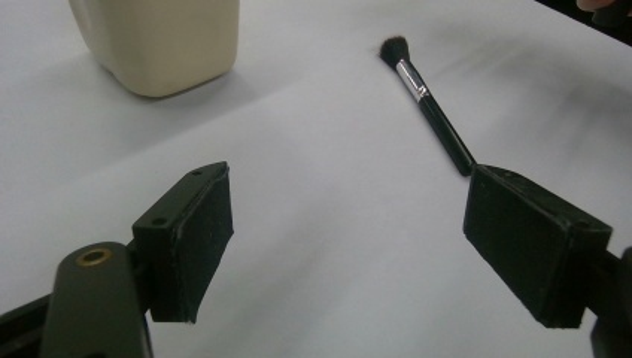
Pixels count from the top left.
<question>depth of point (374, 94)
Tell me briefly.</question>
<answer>Close to 10.5 inches.</answer>
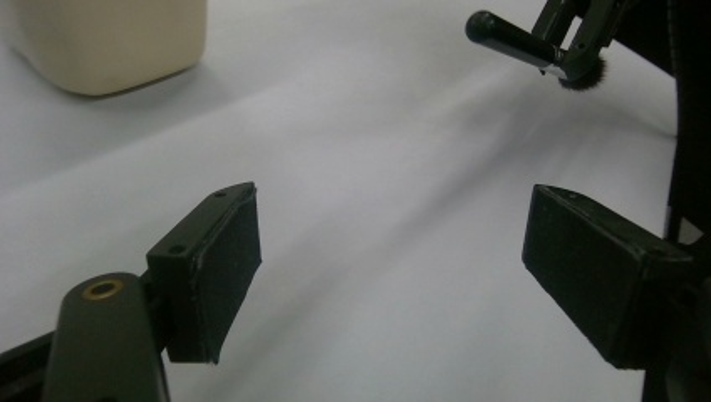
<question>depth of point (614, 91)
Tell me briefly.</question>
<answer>Close to 15.0 inches.</answer>
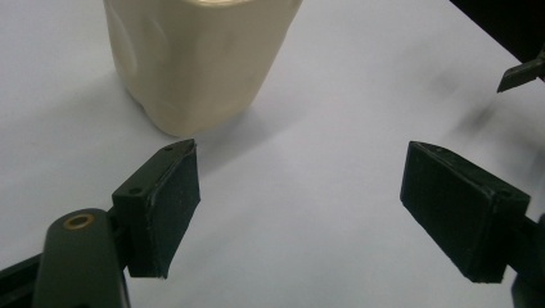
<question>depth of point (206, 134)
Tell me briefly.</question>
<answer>Close to 8.0 inches.</answer>
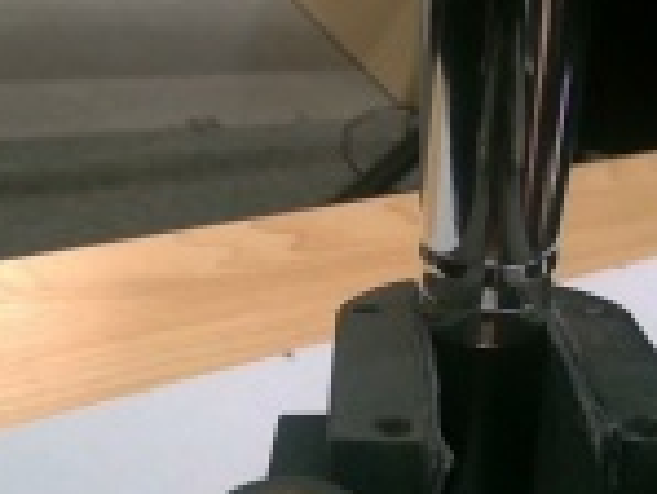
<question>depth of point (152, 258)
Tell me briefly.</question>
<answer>Close to 17.0 inches.</answer>
